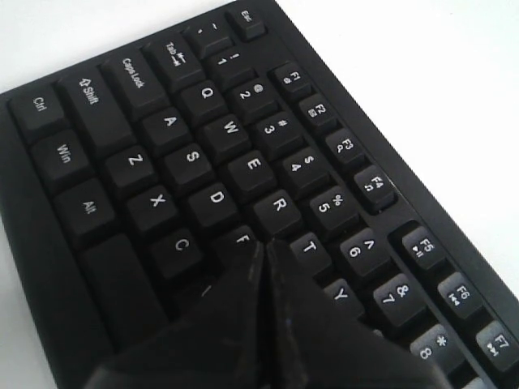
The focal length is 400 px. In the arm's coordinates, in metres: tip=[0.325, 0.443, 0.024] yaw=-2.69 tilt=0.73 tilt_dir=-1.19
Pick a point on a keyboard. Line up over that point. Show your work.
Keyboard: pixel (208, 137)
Where the gripper would land: (259, 294)
Error right in the picture ≈ -0.021 m
Error up in the picture ≈ 0.059 m
Picture right, in the arm's axes = (cos(yaw), sin(yaw)) = (cos(-2.69), sin(-2.69)) = (-0.900, -0.436)
Picture up, in the arm's axes = (-sin(yaw), cos(yaw)) = (0.436, -0.900)
Move = error right × picture right + error up × picture up = -0.021 × (-0.900, -0.436) + 0.059 × (0.436, -0.900) = (0.045, -0.044) m
New position = tip + move = (0.325, 0.443) + (0.045, -0.044) = (0.370, 0.399) m
Length of the move = √(0.045² + (-0.044)²) = 0.063 m
Lined up before the move (within 0.02 m)? 0.063 ≥ 0.02, so no
